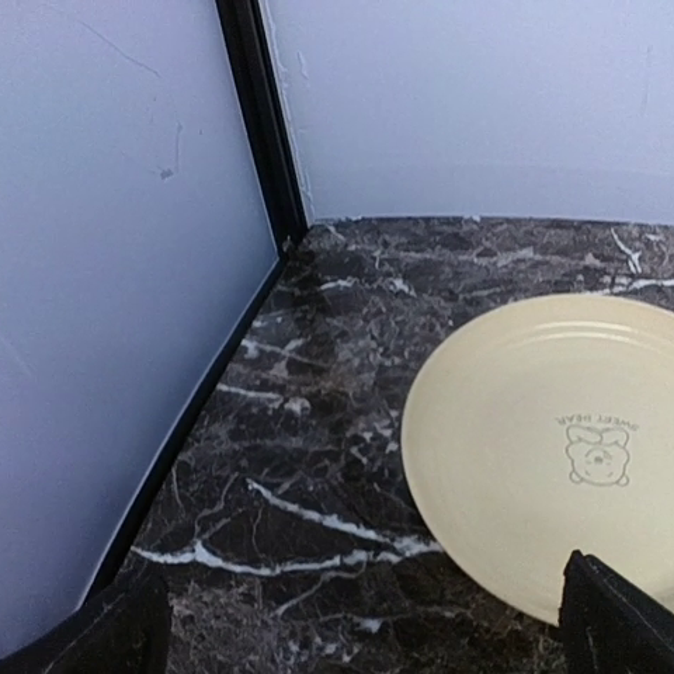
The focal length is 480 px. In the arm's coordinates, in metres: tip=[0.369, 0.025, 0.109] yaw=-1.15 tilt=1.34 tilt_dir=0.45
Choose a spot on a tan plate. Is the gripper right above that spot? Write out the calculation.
Tan plate: pixel (598, 427)
Going straight down, the gripper lands: below the picture
Gap right in the picture ≈ 0.112 m
Gap up in the picture ≈ 0.110 m
Picture right, in the arm's axes = (cos(yaw), sin(yaw)) = (cos(-1.15), sin(-1.15)) = (0.408, -0.913)
Picture up, in the arm's axes = (-sin(yaw), cos(yaw)) = (0.913, 0.408)
Move = gap right * picture right + gap up * picture up = 0.112 * (0.408, -0.913) + 0.110 * (0.913, 0.408) = (0.146, -0.057) m
Target = tip + move = (0.369, 0.025) + (0.146, -0.057) = (0.515, -0.032) m
Distance to move = sqrt(0.146^2 + (-0.057)^2) = 0.157 m
Lined up (within 0.02 m)? 0.157 >= 0.02, so no
